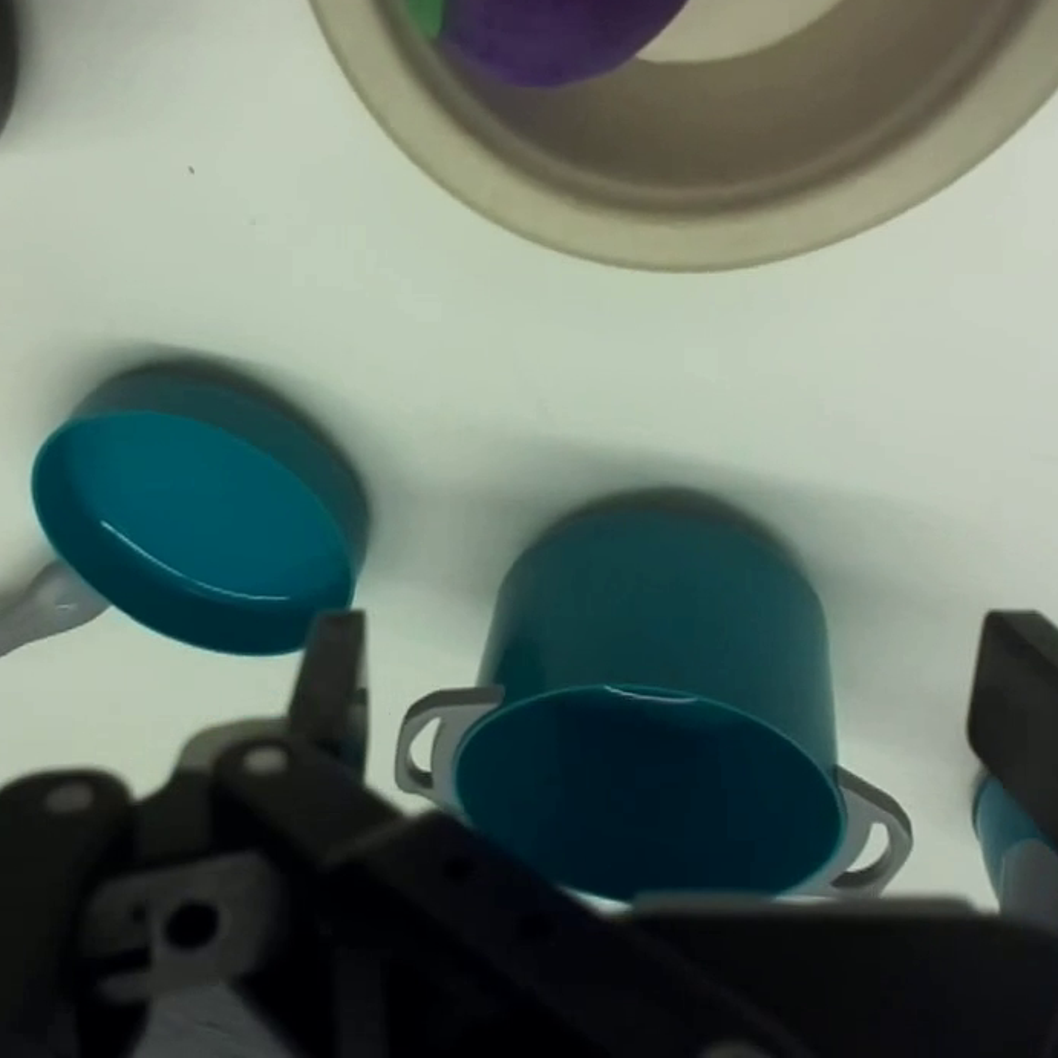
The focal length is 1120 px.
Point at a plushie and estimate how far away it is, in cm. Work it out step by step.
Location: (568, 17)
Edges: (415, 21), (672, 21)
Size in the image = 672 − 415 = 257 px
True size ≈ 4.7 cm
Depth = focal length × true size ÷ size in the image = 1120 × 4.7 ÷ 257 = 20.5 cm
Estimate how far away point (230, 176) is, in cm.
30.8
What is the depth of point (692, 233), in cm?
24.9
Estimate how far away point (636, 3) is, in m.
0.198
